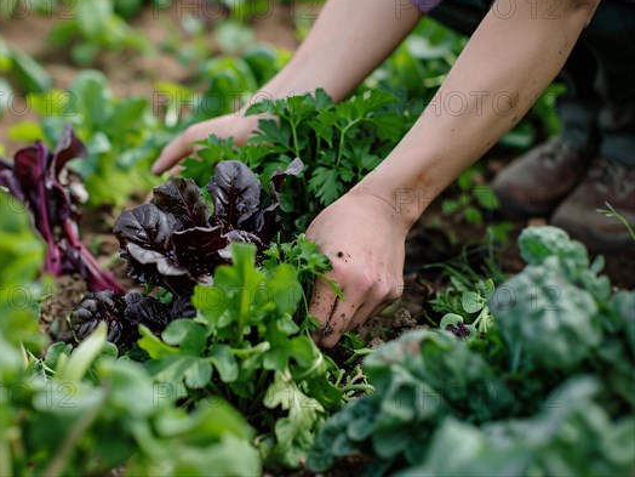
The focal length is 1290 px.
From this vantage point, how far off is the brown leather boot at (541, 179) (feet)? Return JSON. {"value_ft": 5.5}
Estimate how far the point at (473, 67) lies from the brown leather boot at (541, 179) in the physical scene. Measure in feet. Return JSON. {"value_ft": 1.6}
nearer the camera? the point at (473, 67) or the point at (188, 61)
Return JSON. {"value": "point at (473, 67)"}
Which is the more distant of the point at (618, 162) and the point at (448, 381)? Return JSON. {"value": "point at (618, 162)"}
